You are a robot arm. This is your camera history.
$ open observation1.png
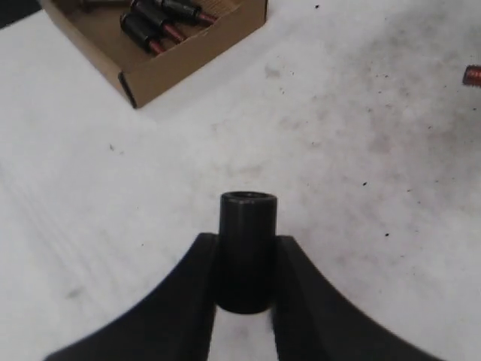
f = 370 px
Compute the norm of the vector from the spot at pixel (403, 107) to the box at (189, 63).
The distance is about 17.5 cm.
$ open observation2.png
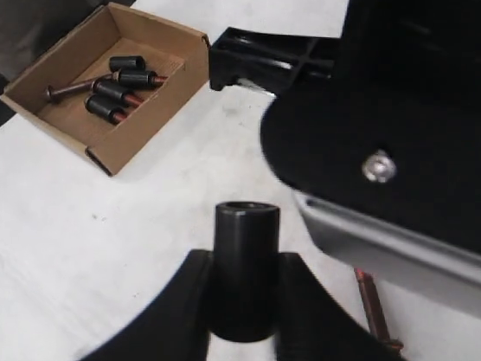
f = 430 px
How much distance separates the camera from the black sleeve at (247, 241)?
Looks like 10.8 cm.
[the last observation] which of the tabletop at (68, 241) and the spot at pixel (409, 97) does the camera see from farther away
The tabletop at (68, 241) is deeper.
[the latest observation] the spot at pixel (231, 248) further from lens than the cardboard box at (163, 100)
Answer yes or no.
No.
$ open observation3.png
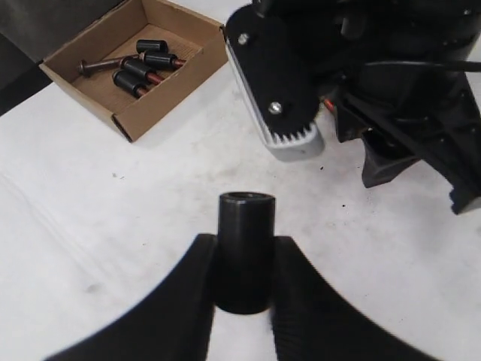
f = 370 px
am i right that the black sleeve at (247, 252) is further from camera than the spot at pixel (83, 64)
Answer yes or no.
No.
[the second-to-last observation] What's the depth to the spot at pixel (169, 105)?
38.0 cm or so.
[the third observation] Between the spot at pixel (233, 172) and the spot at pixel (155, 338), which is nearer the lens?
The spot at pixel (155, 338) is in front.
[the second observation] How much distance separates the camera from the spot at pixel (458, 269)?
The camera is 6.5 cm from the spot at pixel (458, 269).
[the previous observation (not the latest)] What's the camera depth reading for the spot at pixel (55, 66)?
It's 44.4 cm away.
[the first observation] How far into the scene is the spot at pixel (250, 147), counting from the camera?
The camera is 28.0 cm from the spot at pixel (250, 147).
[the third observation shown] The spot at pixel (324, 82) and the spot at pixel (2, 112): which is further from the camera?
That's the spot at pixel (2, 112).
